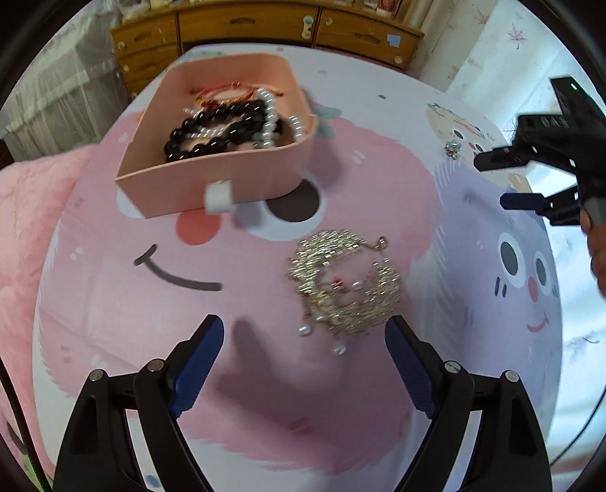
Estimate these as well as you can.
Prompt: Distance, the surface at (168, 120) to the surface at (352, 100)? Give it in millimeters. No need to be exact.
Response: My estimate is 207 mm.

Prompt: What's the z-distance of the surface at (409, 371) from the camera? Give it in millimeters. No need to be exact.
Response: 80 mm.

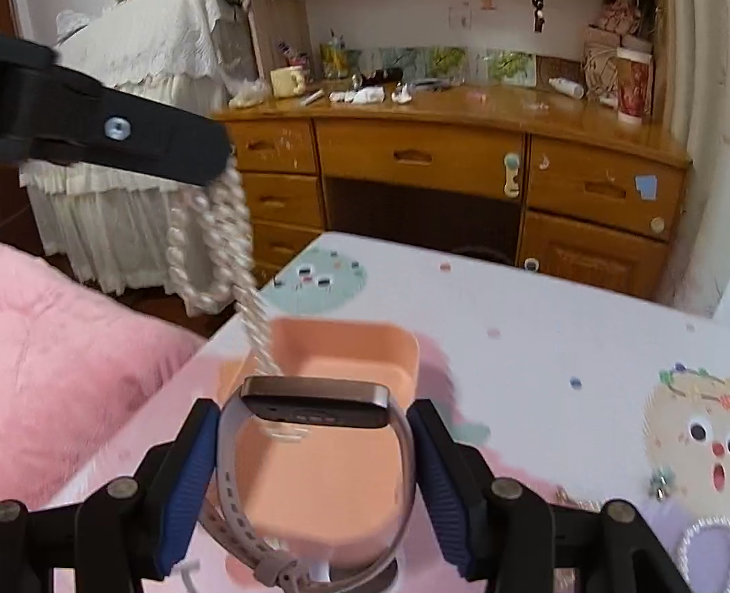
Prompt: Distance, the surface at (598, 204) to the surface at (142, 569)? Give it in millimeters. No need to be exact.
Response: My estimate is 875 mm.

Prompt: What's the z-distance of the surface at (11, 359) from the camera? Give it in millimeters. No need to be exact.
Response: 550 mm.

